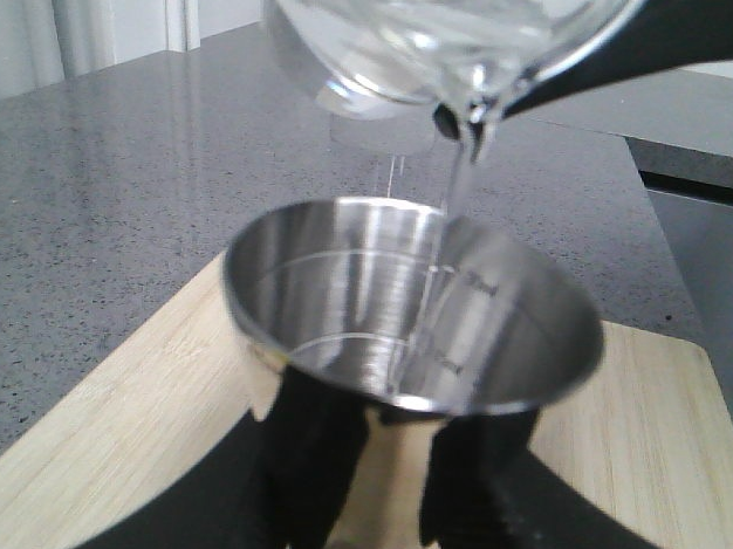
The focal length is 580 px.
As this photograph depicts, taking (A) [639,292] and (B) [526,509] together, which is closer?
(B) [526,509]

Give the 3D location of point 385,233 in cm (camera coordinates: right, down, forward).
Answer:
(0.3, -0.7, 9.3)

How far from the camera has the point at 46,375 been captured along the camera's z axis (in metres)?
0.273

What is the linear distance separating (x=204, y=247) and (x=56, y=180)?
14.7 centimetres

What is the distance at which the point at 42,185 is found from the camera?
429 mm

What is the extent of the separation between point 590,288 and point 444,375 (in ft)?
1.110

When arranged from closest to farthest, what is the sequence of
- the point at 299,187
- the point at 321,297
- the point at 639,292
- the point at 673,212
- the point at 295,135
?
1. the point at 321,297
2. the point at 639,292
3. the point at 299,187
4. the point at 295,135
5. the point at 673,212

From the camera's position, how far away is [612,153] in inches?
26.08

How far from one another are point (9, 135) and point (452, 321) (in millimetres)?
531

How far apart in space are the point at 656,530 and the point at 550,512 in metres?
0.185

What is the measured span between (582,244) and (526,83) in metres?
0.399

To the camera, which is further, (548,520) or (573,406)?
(573,406)

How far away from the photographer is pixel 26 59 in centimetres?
58.7

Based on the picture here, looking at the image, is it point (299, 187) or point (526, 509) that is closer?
point (526, 509)

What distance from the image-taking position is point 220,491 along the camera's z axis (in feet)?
0.242

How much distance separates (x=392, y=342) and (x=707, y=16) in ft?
0.222

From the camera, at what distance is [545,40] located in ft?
0.274

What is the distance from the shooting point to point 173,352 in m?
0.270

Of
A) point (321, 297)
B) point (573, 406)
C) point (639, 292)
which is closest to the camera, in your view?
point (321, 297)

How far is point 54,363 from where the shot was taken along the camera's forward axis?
280mm

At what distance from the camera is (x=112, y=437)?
22.7 centimetres

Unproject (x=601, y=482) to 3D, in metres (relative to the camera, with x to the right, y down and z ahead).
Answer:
(0.094, 0.083, 0.236)

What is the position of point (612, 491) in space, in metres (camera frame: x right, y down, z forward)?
(0.097, 0.085, 0.234)
